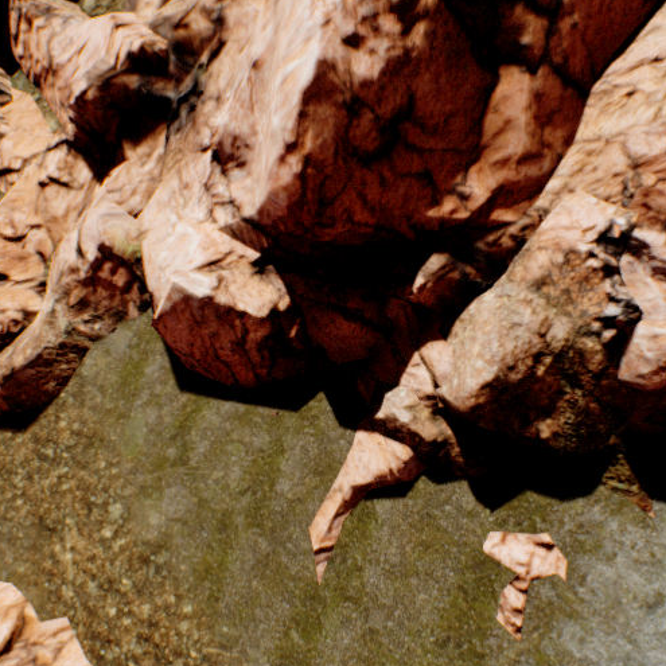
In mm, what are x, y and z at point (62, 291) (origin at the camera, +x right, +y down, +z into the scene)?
(-9627, -1443, 16467)

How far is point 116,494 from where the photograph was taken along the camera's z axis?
1401 cm

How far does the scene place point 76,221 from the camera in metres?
17.9

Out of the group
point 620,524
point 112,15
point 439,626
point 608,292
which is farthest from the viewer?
point 112,15

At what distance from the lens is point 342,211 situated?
9.64 meters

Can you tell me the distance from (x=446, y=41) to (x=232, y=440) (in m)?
11.2

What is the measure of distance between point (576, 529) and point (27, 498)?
17.2 meters

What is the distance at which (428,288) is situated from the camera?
10011 mm

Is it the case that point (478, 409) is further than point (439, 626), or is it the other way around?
point (439, 626)

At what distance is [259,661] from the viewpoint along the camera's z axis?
1076cm

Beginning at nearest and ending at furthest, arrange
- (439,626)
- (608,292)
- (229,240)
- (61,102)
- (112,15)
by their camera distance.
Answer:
(608,292) → (439,626) → (229,240) → (112,15) → (61,102)

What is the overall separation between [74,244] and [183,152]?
520 cm

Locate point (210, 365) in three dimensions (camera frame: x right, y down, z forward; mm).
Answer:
(-3565, 998, 13112)

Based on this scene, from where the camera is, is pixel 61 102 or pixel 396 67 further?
pixel 61 102

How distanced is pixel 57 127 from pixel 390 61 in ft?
61.8

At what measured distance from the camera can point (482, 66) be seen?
29.5 ft

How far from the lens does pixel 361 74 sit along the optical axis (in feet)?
28.3

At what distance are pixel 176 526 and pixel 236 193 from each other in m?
9.91

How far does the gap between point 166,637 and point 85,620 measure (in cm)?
307

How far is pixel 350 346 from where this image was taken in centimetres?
1156

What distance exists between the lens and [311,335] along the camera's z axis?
11428 millimetres

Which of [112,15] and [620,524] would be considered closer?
[620,524]

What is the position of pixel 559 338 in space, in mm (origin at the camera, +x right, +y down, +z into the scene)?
(4508, 122, 8187)
